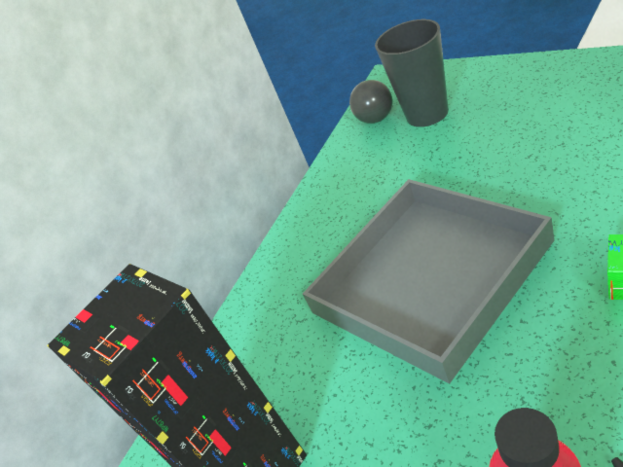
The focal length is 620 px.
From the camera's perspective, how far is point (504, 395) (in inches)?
19.22

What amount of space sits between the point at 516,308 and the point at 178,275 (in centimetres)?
53.1

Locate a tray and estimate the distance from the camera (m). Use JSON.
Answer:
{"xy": [430, 274], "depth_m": 0.600}

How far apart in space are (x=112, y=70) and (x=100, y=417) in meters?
0.45

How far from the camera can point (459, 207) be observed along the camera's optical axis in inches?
25.13

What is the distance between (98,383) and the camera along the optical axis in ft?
1.17

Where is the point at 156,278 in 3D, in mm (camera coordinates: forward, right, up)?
(393, -98, -29)

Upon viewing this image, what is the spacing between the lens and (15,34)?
0.68 m

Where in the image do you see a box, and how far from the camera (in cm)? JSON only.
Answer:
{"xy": [173, 377], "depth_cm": 38.1}

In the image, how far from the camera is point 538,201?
2.050 ft

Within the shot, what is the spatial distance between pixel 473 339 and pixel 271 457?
0.630ft

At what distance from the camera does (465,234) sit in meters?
0.62

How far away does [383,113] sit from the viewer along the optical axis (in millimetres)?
801

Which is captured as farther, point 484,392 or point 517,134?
point 517,134

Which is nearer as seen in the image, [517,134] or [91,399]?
[517,134]

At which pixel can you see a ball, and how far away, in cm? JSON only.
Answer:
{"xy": [371, 101], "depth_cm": 78.9}

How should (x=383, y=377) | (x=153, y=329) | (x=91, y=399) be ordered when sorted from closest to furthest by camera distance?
(x=153, y=329) < (x=383, y=377) < (x=91, y=399)

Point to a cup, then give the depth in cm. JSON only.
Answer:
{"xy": [416, 70], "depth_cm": 72.3}

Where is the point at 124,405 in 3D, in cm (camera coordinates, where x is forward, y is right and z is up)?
(35.7, -10.8, -9.9)

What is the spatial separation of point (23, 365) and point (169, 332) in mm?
431

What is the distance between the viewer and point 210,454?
0.42 meters
